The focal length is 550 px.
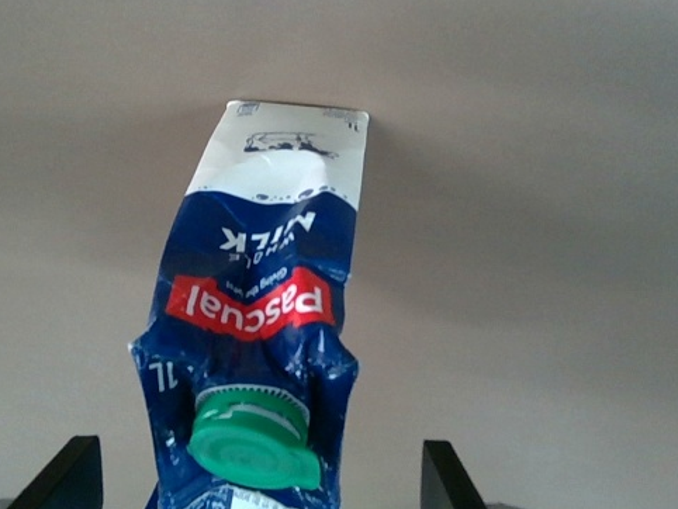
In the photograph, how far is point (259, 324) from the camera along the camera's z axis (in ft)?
0.49

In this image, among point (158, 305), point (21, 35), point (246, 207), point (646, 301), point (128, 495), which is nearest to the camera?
point (158, 305)

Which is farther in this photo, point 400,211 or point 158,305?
point 400,211

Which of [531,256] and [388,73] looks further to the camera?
[531,256]

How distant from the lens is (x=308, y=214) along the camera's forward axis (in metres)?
0.18

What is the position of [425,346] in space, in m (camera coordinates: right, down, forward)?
(0.058, 0.062, 0.372)

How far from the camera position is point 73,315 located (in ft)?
1.22

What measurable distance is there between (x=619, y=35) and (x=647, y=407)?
0.27 meters

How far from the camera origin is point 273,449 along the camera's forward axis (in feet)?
0.43

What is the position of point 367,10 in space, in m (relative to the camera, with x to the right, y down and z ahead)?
(0.013, -0.115, 0.256)

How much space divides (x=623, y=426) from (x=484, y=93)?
0.28 metres

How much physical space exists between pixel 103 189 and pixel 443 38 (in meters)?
0.21

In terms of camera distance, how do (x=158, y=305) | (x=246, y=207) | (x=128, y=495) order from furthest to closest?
(x=128, y=495) > (x=246, y=207) > (x=158, y=305)

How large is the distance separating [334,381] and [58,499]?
7.0 centimetres

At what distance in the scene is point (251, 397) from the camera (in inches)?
5.23

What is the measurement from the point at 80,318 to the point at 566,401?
1.145 feet

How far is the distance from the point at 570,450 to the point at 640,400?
0.07m

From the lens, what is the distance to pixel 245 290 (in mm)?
160

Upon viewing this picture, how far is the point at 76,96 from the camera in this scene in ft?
0.93

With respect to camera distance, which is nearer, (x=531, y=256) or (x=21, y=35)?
(x=21, y=35)

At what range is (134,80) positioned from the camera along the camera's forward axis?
277mm

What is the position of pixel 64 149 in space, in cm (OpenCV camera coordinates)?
(-15.7, -6.0, 30.0)

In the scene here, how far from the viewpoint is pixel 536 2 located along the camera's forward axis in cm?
25.3
